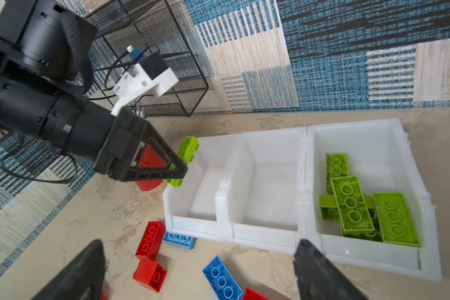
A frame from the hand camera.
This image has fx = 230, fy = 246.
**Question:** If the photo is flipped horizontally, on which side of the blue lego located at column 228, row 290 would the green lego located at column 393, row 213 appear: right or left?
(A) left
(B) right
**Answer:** A

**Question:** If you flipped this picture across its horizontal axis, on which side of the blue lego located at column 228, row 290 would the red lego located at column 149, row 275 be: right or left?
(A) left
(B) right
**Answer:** A

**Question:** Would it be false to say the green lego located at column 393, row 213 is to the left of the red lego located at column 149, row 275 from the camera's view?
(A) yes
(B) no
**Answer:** A

